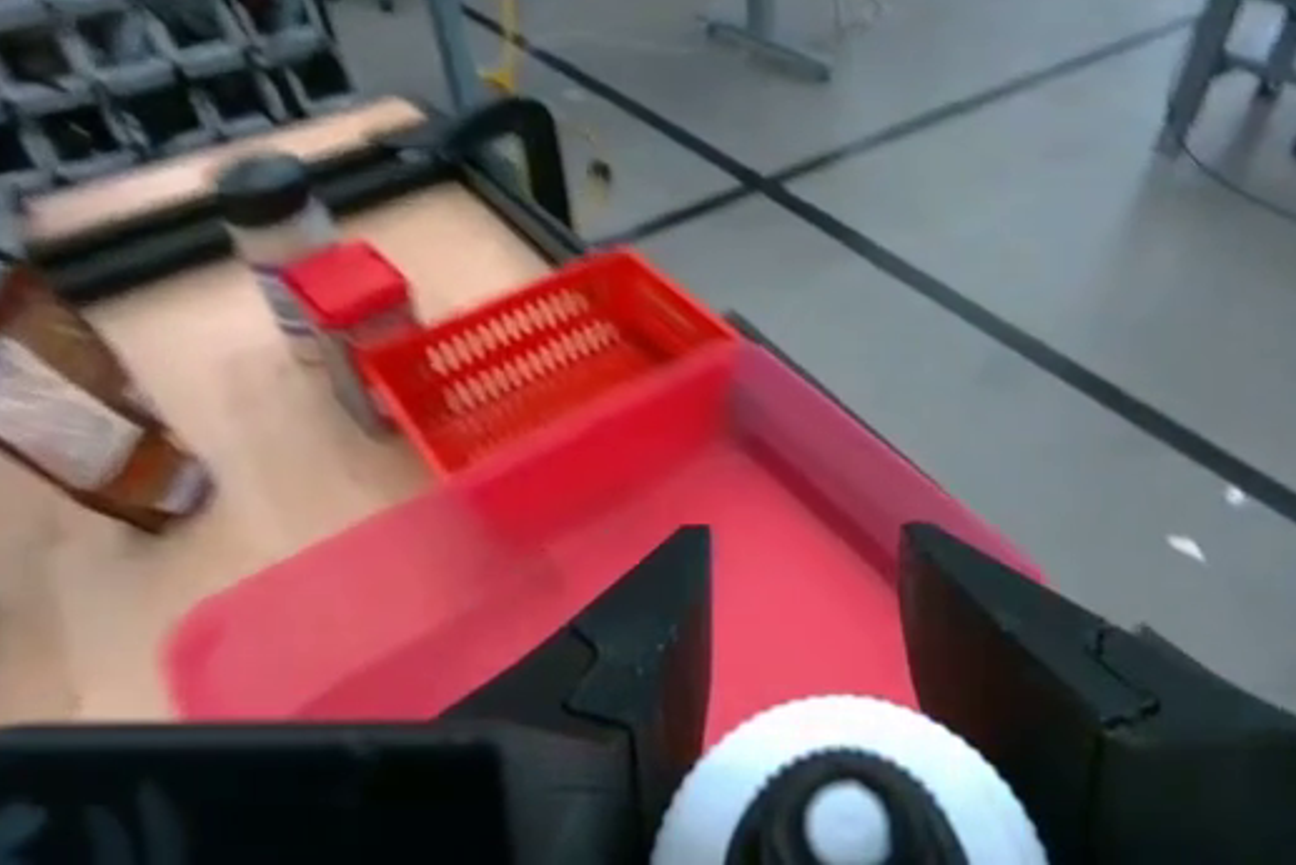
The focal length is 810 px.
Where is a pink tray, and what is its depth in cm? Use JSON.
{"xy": [382, 623], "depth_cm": 31.9}
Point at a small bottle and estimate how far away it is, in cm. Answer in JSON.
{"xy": [276, 216], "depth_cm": 41.1}
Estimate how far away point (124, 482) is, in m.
0.359
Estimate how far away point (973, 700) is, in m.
0.081
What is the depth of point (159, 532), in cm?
38.4
